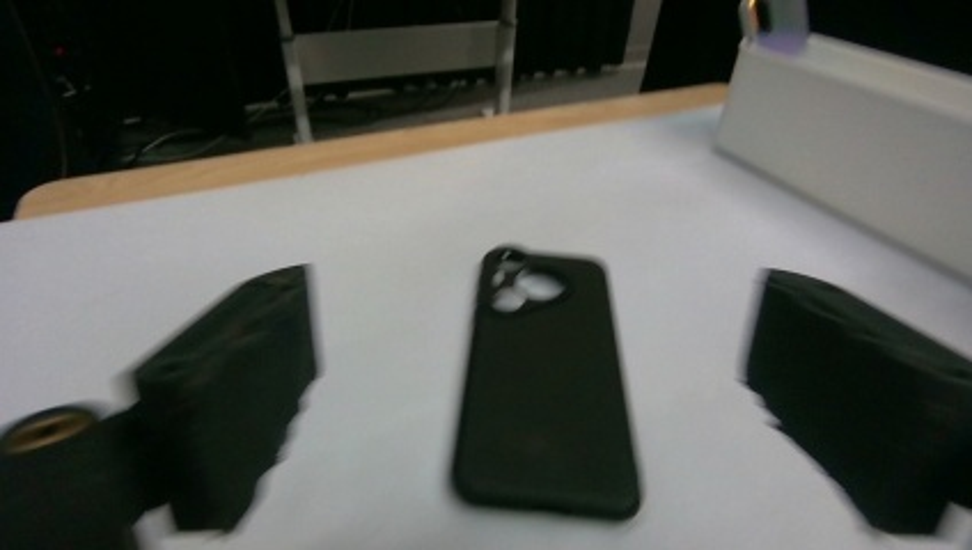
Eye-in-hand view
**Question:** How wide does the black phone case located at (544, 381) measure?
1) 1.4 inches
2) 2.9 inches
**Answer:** 2

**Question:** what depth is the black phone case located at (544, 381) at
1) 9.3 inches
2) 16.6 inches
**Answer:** 1

